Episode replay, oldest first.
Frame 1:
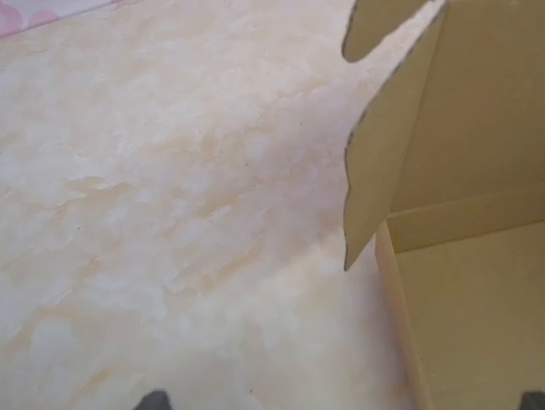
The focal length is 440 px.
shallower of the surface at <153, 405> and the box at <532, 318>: The surface at <153, 405>
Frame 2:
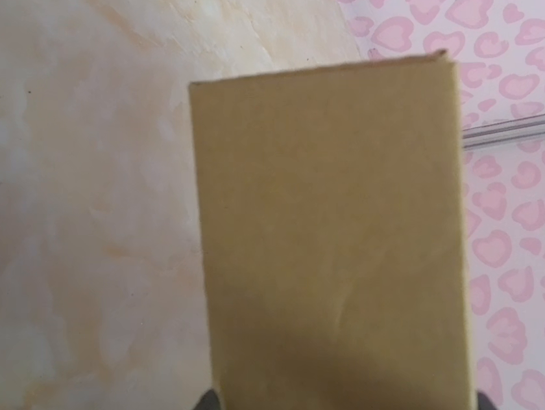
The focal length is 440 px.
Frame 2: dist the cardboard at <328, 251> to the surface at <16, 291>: 7.6 in
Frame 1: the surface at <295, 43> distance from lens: 17.7 in
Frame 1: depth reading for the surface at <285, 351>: 11.3 in
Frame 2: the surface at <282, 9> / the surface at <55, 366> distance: 15.3 in
